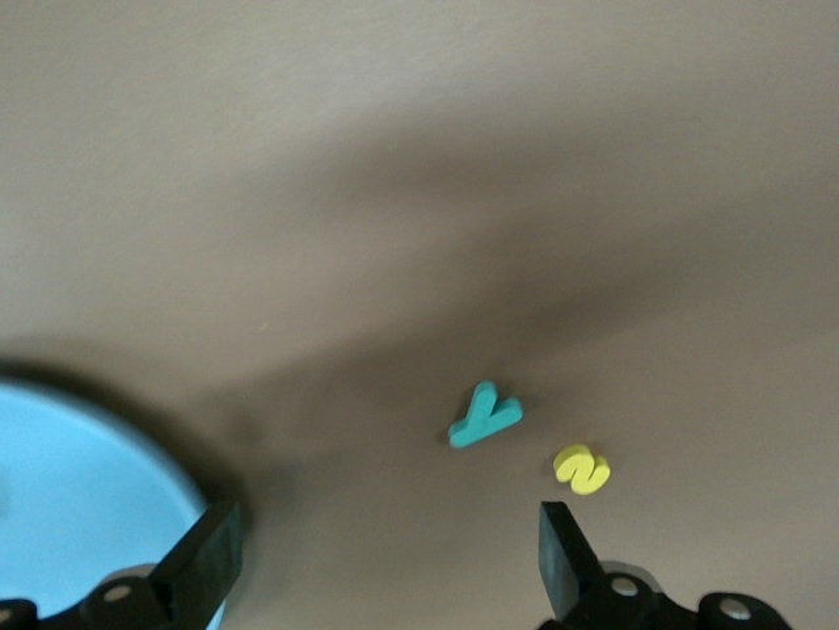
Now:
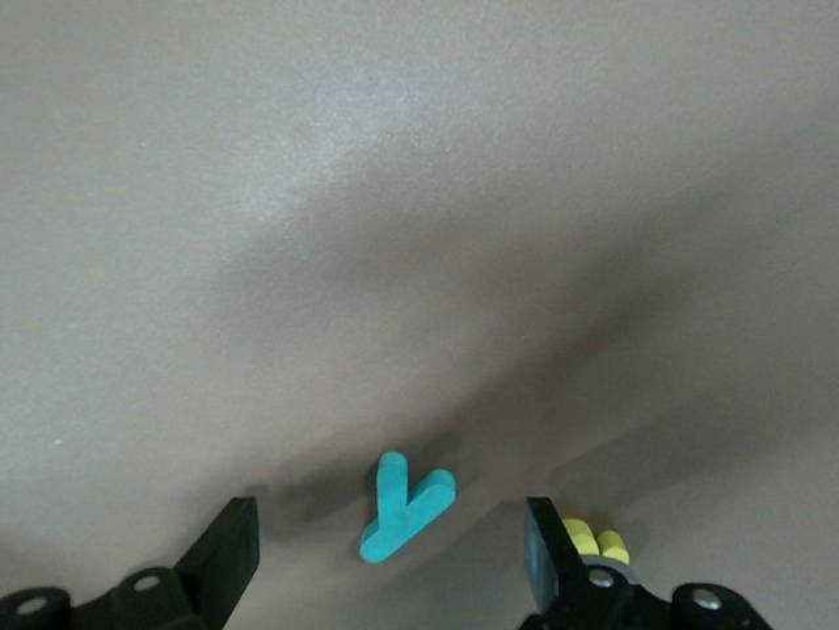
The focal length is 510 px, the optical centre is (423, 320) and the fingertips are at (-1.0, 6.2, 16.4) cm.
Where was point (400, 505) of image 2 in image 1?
[485, 416]
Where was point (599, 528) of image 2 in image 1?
[596, 452]
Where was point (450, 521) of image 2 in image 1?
[509, 431]
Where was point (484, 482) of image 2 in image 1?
[541, 410]
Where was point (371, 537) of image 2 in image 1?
[459, 431]
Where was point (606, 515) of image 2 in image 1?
[602, 445]
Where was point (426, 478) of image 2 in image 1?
[505, 401]
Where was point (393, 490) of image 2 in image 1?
[484, 405]
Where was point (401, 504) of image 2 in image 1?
[486, 415]
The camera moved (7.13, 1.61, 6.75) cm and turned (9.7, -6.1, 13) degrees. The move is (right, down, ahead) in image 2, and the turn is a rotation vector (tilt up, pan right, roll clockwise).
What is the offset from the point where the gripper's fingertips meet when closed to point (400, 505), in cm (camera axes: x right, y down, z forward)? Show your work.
In image 1: (485, 416)
Lens distortion: small
Without the rotation = (485, 416) rotated by (-9.7, 6.1, -13) degrees = (577, 487)
Disparity in x = 577 - 400 = 177 px
Pixels from centre = 577 - 423 = 154 px
Depth = (focal length · move right - pixels from centre · move ahead) / disparity = (510 · 7.13 - 154 · 6.75) / 177 = (3636.3 - 1039.5) / 177 = 2596.8 / 177 = 14.7 cm
Right of the camera = (x - centre x) · depth / focal length = (400 - 423) · 14.7 / 510 = -0.7 cm
Down from the camera = (y - centre y) · depth / focal length = (505 - 320) · 14.7 / 510 = 5.3 cm
From the fingertips = (right, down, depth) - fingertips = (-0.7, 5.3, 14.7) - (-1.0, 6.2, 16.4) = (0.3, -0.9, -1.7) cm
Is that point where the fingertips would close? maybe
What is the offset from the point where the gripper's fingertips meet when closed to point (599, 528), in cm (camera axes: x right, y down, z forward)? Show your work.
In image 1: (596, 452)
Lens distortion: small
Without the rotation = (596, 452) rotated by (-9.7, 6.1, -13) degrees = (709, 503)
Disparity in x = 709 - 599 = 110 px
Pixels from centre = 709 - 423 = 286 px
Depth = (focal length · move right - pixels from centre · move ahead) / disparity = (510 · 7.13 - 286 · 6.75) / 110 = (3636.3 - 1930.5) / 110 = 1705.8 / 110 = 15.5 cm
Right of the camera = (x - centre x) · depth / focal length = (599 - 423) · 15.5 / 510 = 5.3 cm
Down from the camera = (y - centre y) · depth / focal length = (528 - 320) · 15.5 / 510 = 6.3 cm
From the fingertips = (right, down, depth) - fingertips = (5.3, 6.3, 15.5) - (-1.0, 6.2, 16.4) = (6.3, 0.1, -0.9) cm
Is that point where the fingertips would close? no
